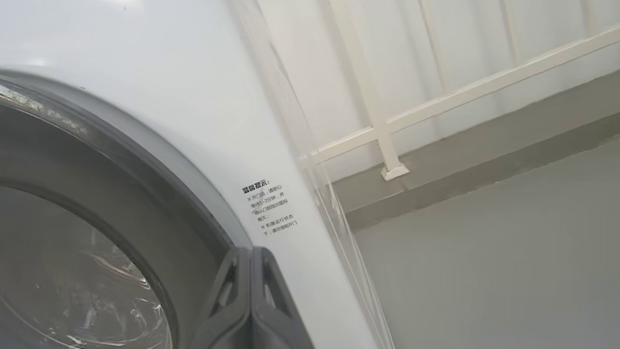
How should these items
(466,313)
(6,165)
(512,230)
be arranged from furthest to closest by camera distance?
(512,230) → (466,313) → (6,165)

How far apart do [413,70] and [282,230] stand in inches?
33.63

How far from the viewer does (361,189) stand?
1.098 m

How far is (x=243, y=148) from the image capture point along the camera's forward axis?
264 millimetres

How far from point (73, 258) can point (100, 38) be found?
0.748 feet

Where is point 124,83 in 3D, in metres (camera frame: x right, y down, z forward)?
(-0.126, -0.062, 0.242)

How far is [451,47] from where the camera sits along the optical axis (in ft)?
3.358

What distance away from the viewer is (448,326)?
27.34 inches

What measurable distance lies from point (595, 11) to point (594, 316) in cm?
73.7

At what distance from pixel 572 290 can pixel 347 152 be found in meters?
0.590

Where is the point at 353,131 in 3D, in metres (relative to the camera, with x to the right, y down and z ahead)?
(0.113, -0.114, 1.062)

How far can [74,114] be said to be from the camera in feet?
0.677

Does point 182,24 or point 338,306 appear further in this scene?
point 338,306

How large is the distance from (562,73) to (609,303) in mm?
705

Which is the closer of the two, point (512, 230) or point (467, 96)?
point (512, 230)

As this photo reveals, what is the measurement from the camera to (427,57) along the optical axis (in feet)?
3.377

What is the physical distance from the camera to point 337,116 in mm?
1042

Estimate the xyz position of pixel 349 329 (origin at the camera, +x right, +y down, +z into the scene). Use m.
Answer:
(0.033, 0.133, 0.326)

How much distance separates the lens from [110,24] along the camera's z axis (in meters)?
0.229

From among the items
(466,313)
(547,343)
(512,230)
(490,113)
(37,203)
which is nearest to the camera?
(37,203)

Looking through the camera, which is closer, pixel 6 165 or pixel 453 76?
pixel 6 165

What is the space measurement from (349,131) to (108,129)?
881mm

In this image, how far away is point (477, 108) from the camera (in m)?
1.157
